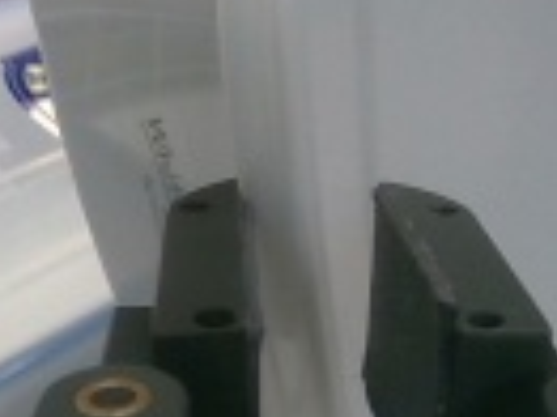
Q: Camera distance of pixel column 346, row 406? No need to be exact.
A: 14 cm
Q: What distance separates pixel column 329, row 376 from pixel column 512, row 108? No need to be exact.
A: 6 cm
Q: I need the actual distance from pixel column 304, row 236 to pixel column 346, row 406, not the on-screen one. No need to be exact.
A: 3 cm
Q: Pixel column 138, row 14 is further than pixel column 308, row 36 by how much? No need to be exact.
A: 3 cm
